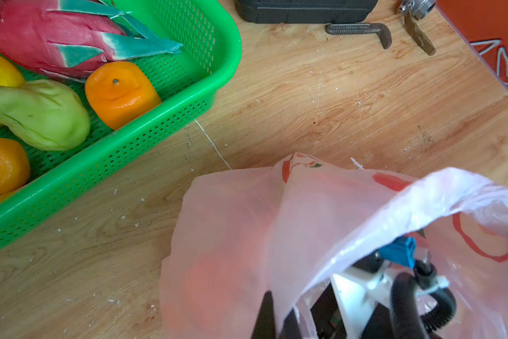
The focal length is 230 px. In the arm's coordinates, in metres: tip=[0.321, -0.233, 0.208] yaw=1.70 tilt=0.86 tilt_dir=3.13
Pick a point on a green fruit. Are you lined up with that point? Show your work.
Green fruit: pixel (40, 109)
Spot straight below the gripper: (246, 282)
Offset right in the image ≈ -0.213 m
Offset up in the image ≈ 0.150 m
Image right, in the arm's axes = (cos(yaw), sin(yaw)) = (cos(1.70), sin(1.70)) = (-0.129, 0.992)
Image up, in the arm's axes = (-sin(yaw), cos(yaw)) = (-0.992, -0.129)
Move = offset right * image right + offset up * image up = -0.213 * (-0.129, 0.992) + 0.150 * (-0.992, -0.129) = (-0.121, -0.231) m
Goal = tip + move = (0.321, -0.233) + (-0.121, -0.231) = (0.200, -0.464) m
Length of the move = sqrt((-0.121)^2 + (-0.231)^2) = 0.261 m
Lined up (within 0.02 m)? 0.261 >= 0.02, so no
